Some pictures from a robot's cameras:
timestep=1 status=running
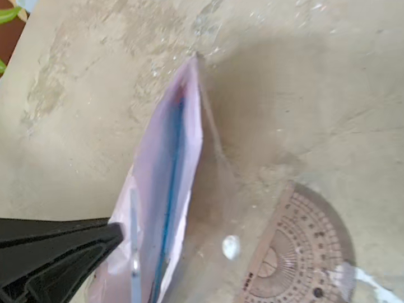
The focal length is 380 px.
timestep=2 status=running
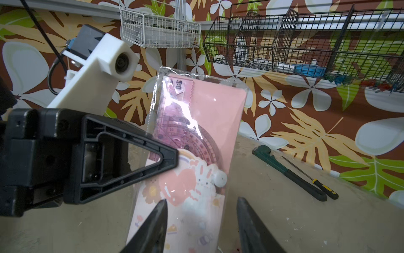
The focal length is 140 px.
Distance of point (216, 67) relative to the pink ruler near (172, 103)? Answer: I get 58 cm.
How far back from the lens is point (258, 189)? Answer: That's 40 cm.
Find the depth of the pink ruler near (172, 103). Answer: Approximately 13 cm.
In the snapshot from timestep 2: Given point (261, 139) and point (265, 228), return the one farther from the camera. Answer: That's point (261, 139).
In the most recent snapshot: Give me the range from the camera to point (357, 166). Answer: Its depth is about 43 cm.
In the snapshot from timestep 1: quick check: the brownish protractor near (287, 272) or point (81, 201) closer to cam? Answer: The brownish protractor near (287, 272) is nearer the lens.
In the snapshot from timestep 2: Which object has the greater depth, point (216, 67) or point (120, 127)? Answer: Point (216, 67) is more distant.
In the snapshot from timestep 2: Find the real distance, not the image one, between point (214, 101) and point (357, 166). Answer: 57 cm or so.
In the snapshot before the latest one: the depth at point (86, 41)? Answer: 43 cm.
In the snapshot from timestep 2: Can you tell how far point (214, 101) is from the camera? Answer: The camera is 13 cm from point (214, 101).
